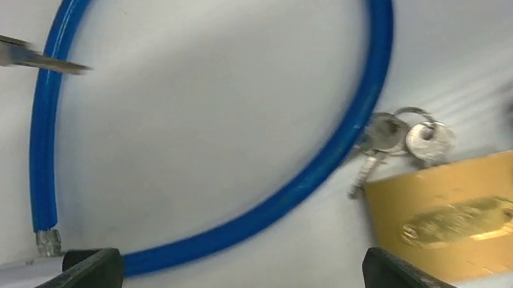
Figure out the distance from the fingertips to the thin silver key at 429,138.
4.2 in
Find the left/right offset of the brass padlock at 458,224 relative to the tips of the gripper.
3.6 in to the right
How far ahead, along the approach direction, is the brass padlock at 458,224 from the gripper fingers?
0.9 in
